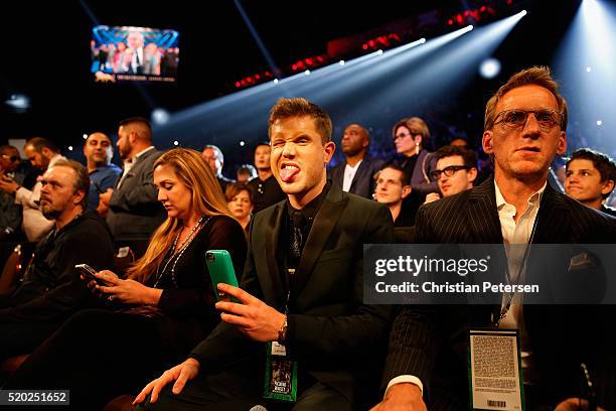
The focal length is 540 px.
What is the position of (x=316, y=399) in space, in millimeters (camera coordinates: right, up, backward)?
(29, -651, -1798)

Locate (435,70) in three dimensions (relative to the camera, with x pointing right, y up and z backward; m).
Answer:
(2.35, 2.50, -9.88)

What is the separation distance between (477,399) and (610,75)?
749 cm

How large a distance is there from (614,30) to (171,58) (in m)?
8.98

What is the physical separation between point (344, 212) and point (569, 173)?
7.49 ft

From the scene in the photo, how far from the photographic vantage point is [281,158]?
2143mm

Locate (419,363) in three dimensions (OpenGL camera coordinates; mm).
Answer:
(356, -505, -1715)

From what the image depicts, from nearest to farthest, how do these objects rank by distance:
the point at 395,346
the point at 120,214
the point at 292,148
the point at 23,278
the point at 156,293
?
1. the point at 395,346
2. the point at 292,148
3. the point at 156,293
4. the point at 23,278
5. the point at 120,214

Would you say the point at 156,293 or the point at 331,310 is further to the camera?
the point at 156,293

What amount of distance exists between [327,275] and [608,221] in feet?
3.18

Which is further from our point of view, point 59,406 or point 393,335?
point 59,406

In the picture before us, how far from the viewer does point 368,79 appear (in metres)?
11.4

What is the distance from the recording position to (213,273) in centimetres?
175

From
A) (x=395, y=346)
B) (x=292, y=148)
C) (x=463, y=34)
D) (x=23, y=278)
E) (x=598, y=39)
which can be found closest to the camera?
(x=395, y=346)

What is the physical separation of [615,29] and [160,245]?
7495 mm

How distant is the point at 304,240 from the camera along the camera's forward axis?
214cm

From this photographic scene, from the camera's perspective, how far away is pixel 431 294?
1.86 m

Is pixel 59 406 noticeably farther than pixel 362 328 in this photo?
Yes

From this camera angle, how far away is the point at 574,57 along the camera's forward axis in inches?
309

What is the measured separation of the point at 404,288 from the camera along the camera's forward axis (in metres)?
1.95

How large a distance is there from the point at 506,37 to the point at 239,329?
8.06 metres

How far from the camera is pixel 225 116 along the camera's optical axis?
14.6 m

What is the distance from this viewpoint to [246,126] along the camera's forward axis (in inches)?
562
